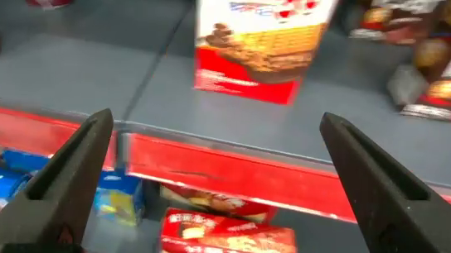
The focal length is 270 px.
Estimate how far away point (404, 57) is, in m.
0.38
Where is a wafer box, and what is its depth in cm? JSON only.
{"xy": [262, 35], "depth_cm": 23.7}
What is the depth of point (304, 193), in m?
0.23
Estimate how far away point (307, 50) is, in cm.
24.3
